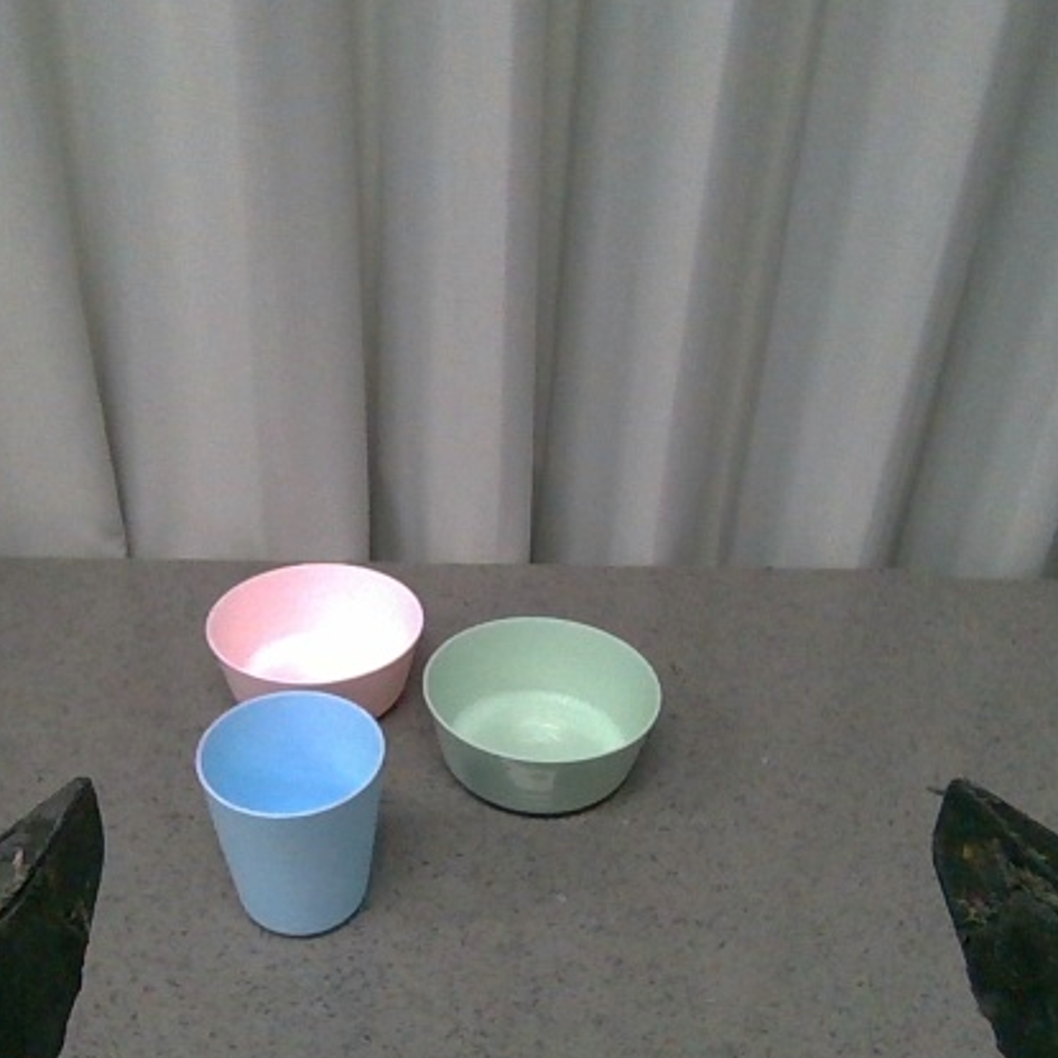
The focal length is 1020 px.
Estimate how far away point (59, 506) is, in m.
0.696
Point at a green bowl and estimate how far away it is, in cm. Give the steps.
Pixel: (546, 704)
Endpoints: (434, 715), (656, 715)
Span in pixels = 656 - 434 = 222 px
True span ≈ 11.3 cm
Distance from the camera = focal length · true span / span in pixels = 1020 · 11.3 / 222 = 51.9 cm
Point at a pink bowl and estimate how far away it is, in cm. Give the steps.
Pixel: (330, 628)
Endpoints: (207, 622), (415, 645)
Span in pixels = √((415 - 207)² + (645 - 622)²) = 209 px
True span ≈ 11.8 cm
Distance from the camera = focal length · true span / span in pixels = 1020 · 11.8 / 209 = 57.6 cm
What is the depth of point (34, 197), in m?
0.583
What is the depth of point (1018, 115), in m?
0.594
